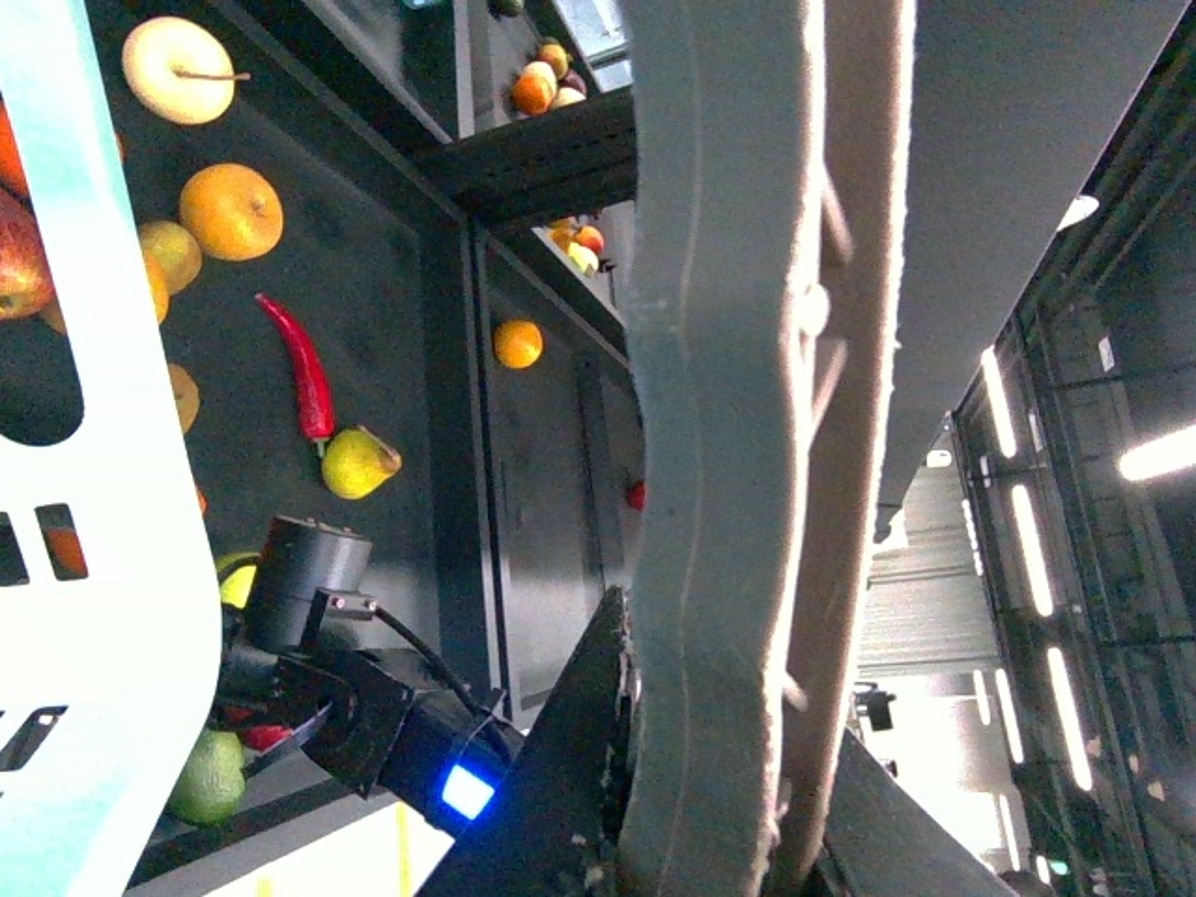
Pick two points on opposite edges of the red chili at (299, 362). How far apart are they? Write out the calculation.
Real size ≈ 14.0 cm
Edge pixels: (279, 304), (326, 440)
Size in pixels = sqrt((326 - 279)^2 + (440 - 304)^2) = 144 px
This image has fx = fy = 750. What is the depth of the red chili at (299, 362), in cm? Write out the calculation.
Distance from the camera = focal length * real size / size in pixels = 750 * 14.0 / 144 = 72.9 cm
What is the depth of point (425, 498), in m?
0.93
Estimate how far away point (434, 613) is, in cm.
91.0
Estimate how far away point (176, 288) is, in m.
0.58
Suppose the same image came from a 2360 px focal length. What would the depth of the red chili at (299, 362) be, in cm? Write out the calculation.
Distance from the camera = focal length * real size / size in pixels = 2360 * 14.0 / 144 = 229.4 cm
